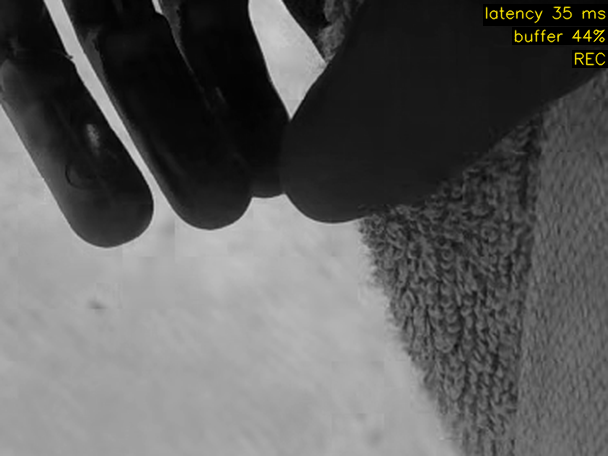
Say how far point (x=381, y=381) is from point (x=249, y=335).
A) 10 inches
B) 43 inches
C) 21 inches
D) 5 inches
D)
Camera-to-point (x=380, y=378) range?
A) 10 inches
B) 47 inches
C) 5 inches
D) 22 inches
D)
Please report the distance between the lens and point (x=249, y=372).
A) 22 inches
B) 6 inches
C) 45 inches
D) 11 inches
A)
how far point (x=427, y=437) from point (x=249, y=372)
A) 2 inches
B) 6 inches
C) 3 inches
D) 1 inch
B)
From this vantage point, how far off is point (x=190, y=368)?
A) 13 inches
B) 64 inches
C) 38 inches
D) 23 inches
D)
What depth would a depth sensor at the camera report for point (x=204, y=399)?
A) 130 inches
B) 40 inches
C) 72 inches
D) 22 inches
D)
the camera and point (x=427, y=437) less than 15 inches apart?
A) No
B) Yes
A)
